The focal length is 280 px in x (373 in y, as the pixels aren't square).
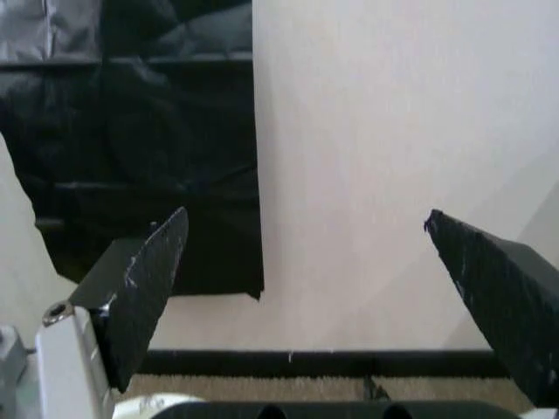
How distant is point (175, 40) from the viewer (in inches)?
12.22

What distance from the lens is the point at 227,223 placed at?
0.38 m

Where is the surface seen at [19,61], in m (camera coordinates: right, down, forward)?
(-0.288, -0.126, 0.316)

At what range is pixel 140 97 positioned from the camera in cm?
34.1

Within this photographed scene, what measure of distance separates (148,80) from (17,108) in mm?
155

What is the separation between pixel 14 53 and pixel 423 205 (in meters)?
0.54

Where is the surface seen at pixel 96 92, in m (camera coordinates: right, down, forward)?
(-0.216, -0.107, 0.338)

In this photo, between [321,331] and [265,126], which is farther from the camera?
[321,331]

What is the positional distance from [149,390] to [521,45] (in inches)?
28.66

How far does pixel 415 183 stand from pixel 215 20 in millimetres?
318

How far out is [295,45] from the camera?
35.8 cm

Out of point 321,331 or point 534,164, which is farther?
point 321,331

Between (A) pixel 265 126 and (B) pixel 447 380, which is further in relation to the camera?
(B) pixel 447 380

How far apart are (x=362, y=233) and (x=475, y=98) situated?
0.667 feet

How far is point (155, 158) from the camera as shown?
1.211 ft

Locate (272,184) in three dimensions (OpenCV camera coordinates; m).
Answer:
(-0.006, -0.030, 0.431)

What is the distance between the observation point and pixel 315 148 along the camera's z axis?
40.6 cm

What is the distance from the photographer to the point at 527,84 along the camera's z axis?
0.36m

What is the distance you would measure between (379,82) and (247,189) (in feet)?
0.66

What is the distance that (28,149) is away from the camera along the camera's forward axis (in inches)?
13.70

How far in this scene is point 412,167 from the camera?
40.8 cm
